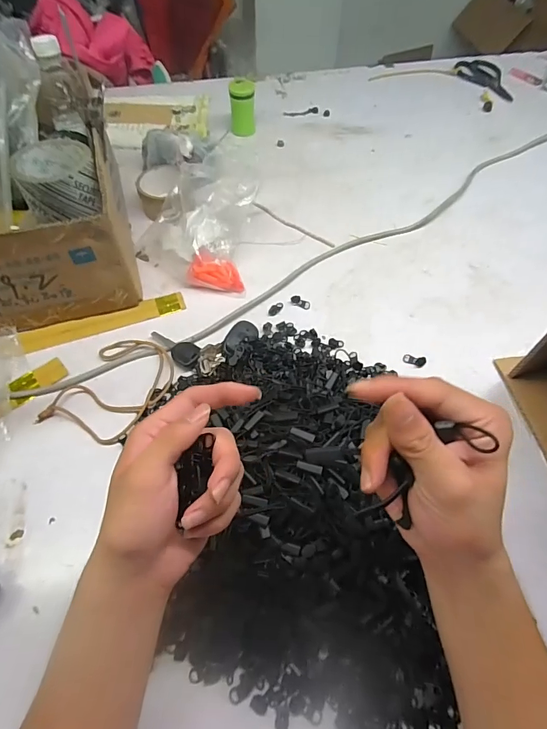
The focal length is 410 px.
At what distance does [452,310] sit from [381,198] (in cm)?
25.3

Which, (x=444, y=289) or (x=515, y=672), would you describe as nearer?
(x=515, y=672)

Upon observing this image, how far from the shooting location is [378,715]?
322 millimetres

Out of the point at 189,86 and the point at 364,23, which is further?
the point at 364,23

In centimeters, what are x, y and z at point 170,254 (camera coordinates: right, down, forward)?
(-15.4, -16.5, 60.5)

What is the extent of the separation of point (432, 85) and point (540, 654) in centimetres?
104.9

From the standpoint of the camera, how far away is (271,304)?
0.57m

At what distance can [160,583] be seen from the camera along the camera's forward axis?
24.1 cm

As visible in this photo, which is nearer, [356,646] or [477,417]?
[477,417]

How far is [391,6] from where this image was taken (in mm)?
2137

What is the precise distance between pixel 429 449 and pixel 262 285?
16.75 inches

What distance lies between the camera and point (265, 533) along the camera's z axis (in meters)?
0.35

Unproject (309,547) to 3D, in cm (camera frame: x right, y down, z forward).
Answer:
(3.2, 15.9, 35.4)

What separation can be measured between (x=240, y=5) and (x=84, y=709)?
7.906ft

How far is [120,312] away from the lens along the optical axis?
0.55 m

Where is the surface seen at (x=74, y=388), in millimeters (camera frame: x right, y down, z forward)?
(-237, 29, 484)

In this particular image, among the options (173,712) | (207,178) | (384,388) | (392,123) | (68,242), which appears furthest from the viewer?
(392,123)

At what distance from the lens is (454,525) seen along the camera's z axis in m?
0.20

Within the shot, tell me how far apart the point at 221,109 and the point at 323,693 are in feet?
3.11

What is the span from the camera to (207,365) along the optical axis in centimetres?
49.4

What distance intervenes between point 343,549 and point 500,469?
190 mm

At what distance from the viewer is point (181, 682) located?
1.106ft

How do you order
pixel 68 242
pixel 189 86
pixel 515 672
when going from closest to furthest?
pixel 515 672, pixel 68 242, pixel 189 86
